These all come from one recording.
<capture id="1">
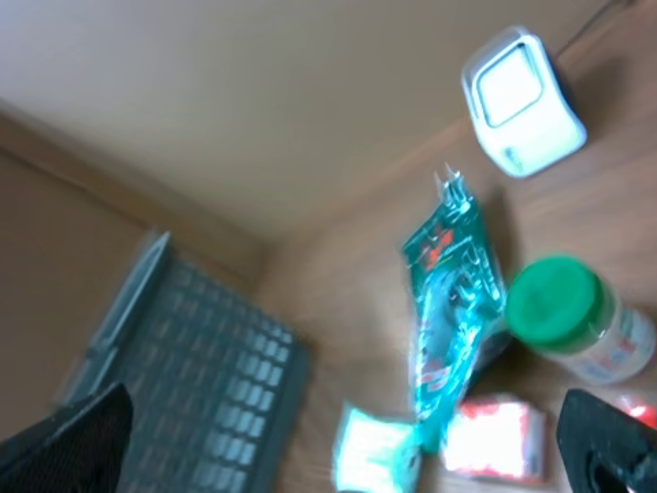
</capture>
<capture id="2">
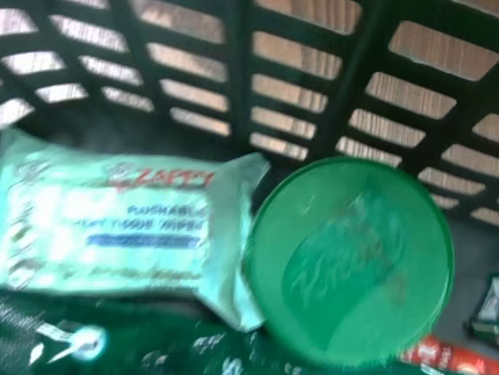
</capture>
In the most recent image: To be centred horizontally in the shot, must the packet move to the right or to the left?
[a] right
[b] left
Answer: a
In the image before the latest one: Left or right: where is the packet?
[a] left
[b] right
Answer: b
